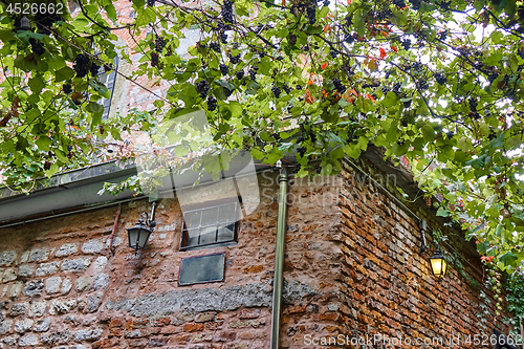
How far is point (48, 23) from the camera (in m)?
2.010
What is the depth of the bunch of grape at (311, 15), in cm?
247.5
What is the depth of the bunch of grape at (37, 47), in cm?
185.3
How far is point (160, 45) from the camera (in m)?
2.676
